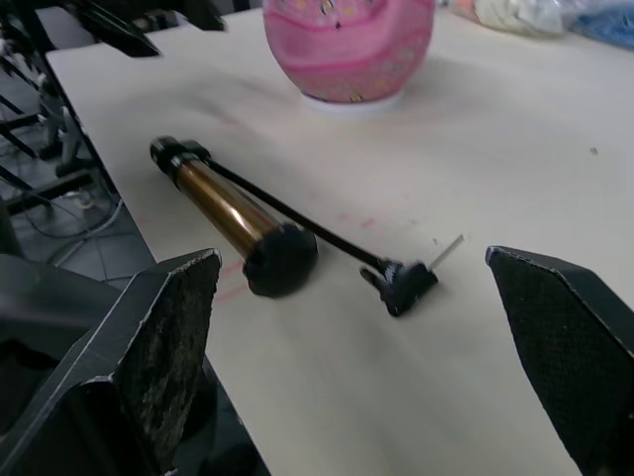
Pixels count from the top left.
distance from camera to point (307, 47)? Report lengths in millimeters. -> 370 millimeters.
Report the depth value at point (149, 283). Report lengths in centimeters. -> Point (149, 283) sits about 7.2 centimeters away.
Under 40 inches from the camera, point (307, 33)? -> Yes.
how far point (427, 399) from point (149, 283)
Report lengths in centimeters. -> Straight line: 14.0 centimeters.
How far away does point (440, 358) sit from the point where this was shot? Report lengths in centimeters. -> Estimated at 18.4 centimeters.
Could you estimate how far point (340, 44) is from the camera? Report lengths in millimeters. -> Looks like 362 millimeters.
